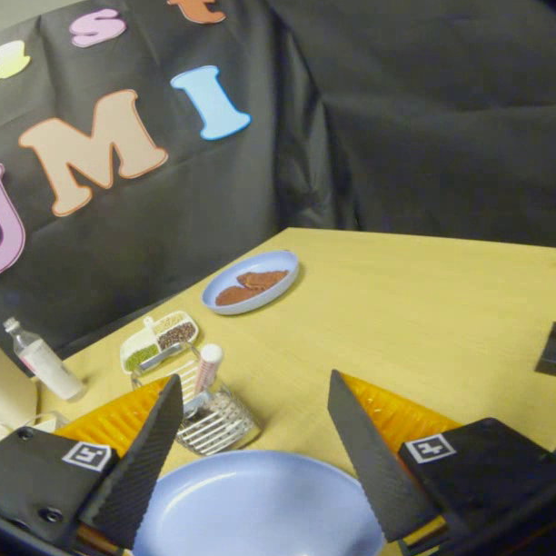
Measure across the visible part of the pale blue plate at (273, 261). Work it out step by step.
Real span ~ 20.4 cm
Opposite edges: (204, 302), (298, 264)
Span in the image = sqrt((298 - 204)**2 + (302 - 264)**2) = 101 px
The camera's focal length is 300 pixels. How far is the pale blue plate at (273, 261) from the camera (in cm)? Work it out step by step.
Distance = focal length * real span / span in the image = 300 * 20.4 / 101 = 60.6 cm
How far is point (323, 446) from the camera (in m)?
0.21
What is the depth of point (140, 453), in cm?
7.7
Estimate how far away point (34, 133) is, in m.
0.59
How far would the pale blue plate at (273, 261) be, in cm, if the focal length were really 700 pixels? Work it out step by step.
Distance = focal length * real span / span in the image = 700 * 20.4 / 101 = 141.4 cm
